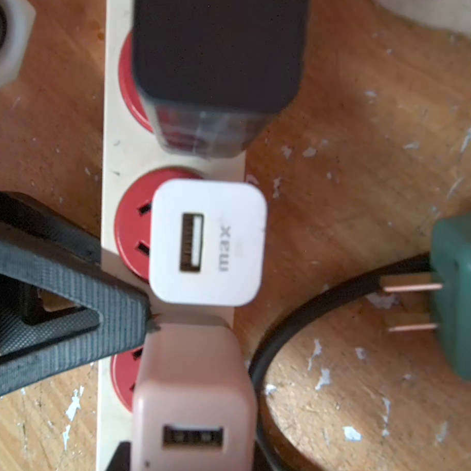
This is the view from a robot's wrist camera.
Give your best guess for how wide the white plug at pixel (207, 215) is. Tell me briefly.

The estimated width of the white plug at pixel (207, 215) is 2.7 cm.

